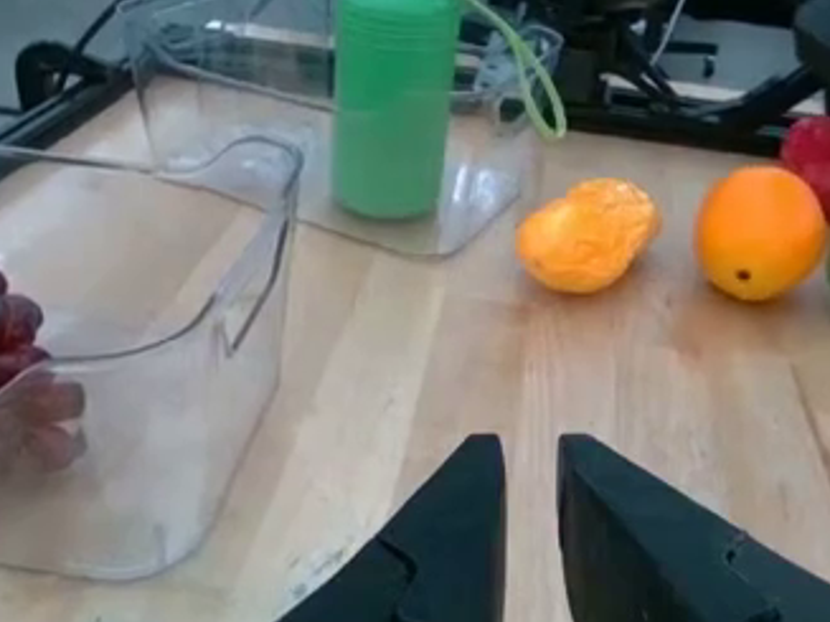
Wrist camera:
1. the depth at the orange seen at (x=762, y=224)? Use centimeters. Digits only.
44
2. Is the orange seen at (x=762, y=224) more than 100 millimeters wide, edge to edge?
nope
